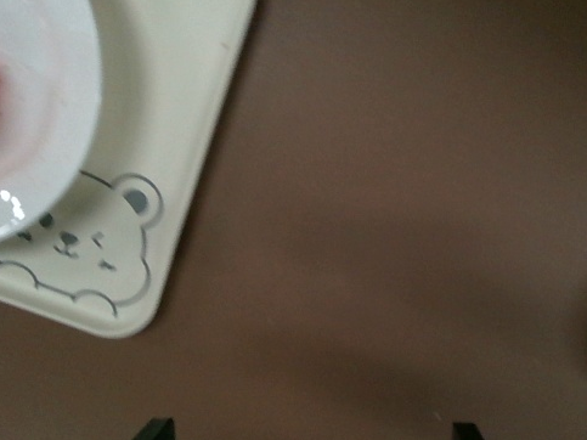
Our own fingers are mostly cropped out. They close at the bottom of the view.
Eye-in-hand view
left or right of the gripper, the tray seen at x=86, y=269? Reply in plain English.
To line up with the tray seen at x=86, y=269, the gripper must shift left.
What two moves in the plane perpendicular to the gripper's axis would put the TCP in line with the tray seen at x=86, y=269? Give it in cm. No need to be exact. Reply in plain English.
To line the gripper up with the tray seen at x=86, y=269 in its own frame, it should move 16 cm left and 4 cm up.
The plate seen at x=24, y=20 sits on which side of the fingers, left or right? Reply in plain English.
The plate seen at x=24, y=20 is positioned to the gripper's left.
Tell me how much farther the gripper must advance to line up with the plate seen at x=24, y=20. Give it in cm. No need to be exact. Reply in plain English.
For the fingertips to be even with the plate seen at x=24, y=20, the arm must advance 13 cm.
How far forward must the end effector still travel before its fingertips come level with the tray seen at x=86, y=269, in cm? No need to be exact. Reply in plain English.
Projected onto the approach axis, the distance from the fingertips to the tray seen at x=86, y=269 comes to 16 cm.
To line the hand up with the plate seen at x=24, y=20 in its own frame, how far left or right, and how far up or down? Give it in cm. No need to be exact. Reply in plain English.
Aligning the claw with the plate seen at x=24, y=20 in the gripper frame takes 18 cm left and 19 cm up.
